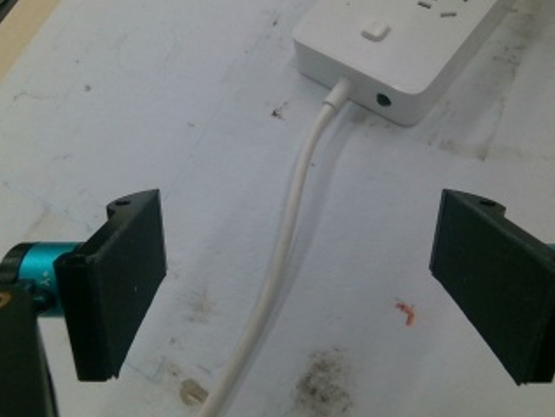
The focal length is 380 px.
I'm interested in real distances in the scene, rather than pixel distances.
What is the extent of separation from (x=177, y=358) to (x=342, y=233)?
109mm

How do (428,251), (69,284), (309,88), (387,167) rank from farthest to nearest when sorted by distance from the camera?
(309,88), (387,167), (428,251), (69,284)

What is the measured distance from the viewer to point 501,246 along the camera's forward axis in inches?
3.24

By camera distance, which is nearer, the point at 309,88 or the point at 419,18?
the point at 419,18

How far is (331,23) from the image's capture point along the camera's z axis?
0.218m

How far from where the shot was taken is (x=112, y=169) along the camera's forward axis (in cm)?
25.3

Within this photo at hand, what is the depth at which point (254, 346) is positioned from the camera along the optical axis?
0.192m

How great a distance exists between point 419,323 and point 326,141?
111mm

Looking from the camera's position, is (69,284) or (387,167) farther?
(387,167)

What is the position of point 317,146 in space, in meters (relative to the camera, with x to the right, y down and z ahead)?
(0.024, -0.037, 0.226)

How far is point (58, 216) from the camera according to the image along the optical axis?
0.817 ft

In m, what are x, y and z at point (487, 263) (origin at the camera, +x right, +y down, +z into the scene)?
(0.047, 0.012, 0.087)

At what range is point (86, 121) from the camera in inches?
10.79

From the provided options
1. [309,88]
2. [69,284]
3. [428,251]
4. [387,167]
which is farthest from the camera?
[309,88]

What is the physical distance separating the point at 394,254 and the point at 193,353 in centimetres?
11.6

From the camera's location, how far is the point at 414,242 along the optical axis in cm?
19.5

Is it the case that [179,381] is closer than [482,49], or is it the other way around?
[179,381]

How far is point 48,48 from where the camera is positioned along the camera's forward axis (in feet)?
1.028

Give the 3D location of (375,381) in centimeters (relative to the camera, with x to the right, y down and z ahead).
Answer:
(4.5, 8.0, 17.6)

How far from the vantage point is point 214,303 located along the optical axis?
0.205 m

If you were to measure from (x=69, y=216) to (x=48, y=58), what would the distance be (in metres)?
0.154

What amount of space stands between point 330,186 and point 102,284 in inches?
6.26

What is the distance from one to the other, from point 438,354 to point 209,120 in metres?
0.188
